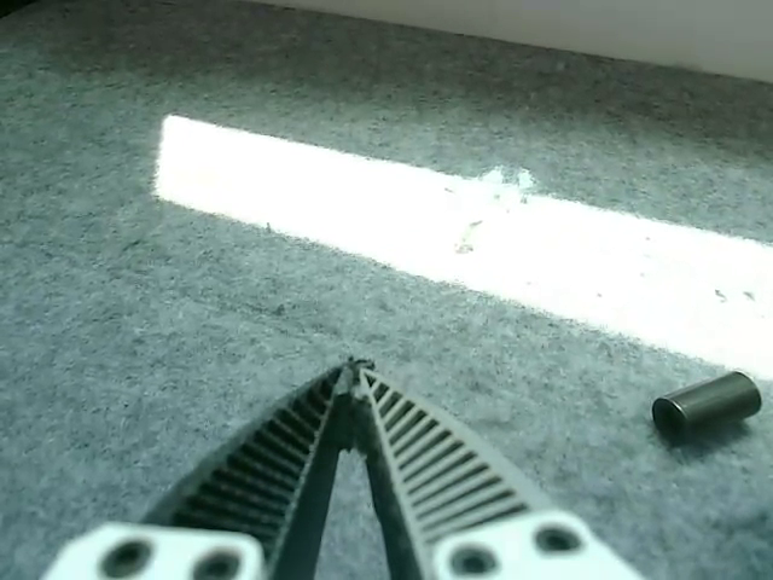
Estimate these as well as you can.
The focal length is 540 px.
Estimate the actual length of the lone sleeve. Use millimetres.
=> 39 millimeters
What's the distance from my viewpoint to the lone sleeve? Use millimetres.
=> 199 millimeters
